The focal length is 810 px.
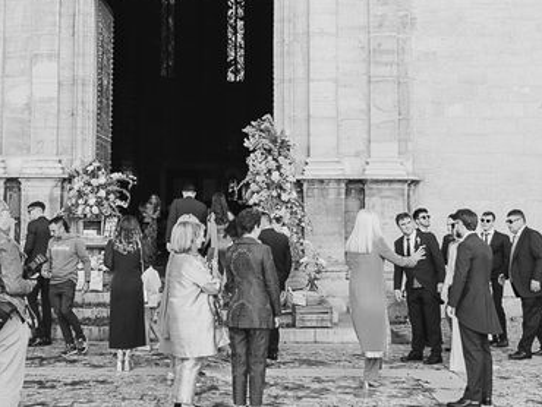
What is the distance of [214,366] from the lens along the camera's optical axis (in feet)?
29.4

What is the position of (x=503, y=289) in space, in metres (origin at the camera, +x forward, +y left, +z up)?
(11.41, -3.15, -1.16)

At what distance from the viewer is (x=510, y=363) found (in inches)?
368

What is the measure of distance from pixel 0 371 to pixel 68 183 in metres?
7.14

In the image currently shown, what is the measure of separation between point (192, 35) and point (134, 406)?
18855mm

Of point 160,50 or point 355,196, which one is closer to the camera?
point 355,196

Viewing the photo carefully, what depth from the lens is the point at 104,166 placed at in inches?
523

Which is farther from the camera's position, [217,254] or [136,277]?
[217,254]

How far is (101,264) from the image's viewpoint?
1191cm

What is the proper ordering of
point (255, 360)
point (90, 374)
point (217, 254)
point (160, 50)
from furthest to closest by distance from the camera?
point (160, 50) > point (217, 254) > point (90, 374) > point (255, 360)

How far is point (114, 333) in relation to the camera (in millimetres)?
8448

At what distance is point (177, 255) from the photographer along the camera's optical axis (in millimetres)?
6992

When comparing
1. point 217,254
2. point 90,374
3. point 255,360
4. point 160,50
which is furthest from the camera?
point 160,50

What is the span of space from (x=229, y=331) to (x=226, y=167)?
1711cm

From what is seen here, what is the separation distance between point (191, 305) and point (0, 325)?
1.80 m

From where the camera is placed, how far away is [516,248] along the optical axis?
32.7 ft

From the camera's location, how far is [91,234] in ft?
40.2

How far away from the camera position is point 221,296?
6923 millimetres

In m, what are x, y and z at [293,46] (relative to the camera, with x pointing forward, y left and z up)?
(12.77, -0.36, 2.49)

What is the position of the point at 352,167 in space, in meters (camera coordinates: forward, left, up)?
(12.59, -1.24, 0.56)

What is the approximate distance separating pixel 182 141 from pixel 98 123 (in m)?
10.7

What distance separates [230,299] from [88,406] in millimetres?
1615

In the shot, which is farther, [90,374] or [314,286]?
[314,286]
